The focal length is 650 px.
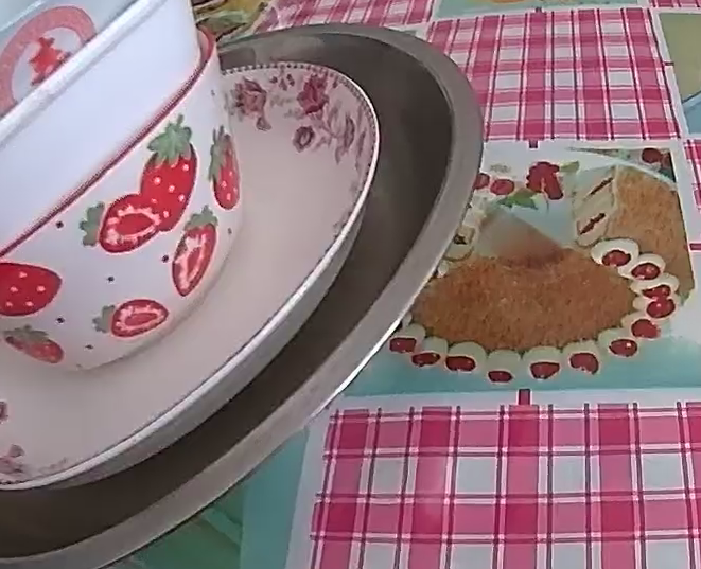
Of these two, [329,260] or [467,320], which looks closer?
[329,260]

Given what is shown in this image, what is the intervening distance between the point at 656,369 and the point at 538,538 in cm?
6.3

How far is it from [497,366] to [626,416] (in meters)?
0.04

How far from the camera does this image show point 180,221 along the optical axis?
0.564 feet

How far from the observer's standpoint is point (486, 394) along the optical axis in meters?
0.19

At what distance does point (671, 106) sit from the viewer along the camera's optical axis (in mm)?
253

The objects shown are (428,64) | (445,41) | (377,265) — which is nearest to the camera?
(377,265)

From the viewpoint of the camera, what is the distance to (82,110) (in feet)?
0.45

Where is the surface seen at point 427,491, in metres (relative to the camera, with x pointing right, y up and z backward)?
(0.021, -0.057, -0.175)

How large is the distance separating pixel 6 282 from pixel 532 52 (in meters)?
0.26

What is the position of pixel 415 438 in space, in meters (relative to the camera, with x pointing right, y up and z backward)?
(0.019, -0.045, -0.187)

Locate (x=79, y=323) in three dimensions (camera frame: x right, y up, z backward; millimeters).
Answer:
(-75, -7, -167)

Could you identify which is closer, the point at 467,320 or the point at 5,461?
the point at 5,461

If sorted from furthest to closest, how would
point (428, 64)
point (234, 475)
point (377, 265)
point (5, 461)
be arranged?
1. point (428, 64)
2. point (5, 461)
3. point (377, 265)
4. point (234, 475)

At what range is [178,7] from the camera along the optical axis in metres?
0.15

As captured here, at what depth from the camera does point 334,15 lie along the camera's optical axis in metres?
0.39

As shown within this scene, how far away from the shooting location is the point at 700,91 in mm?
256

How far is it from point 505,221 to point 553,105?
0.08 metres

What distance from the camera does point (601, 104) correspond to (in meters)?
0.26

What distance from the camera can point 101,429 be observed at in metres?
0.18

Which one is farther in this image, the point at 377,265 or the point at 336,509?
the point at 336,509

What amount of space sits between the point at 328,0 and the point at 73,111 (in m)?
0.32

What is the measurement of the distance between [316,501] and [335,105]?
13.0 cm
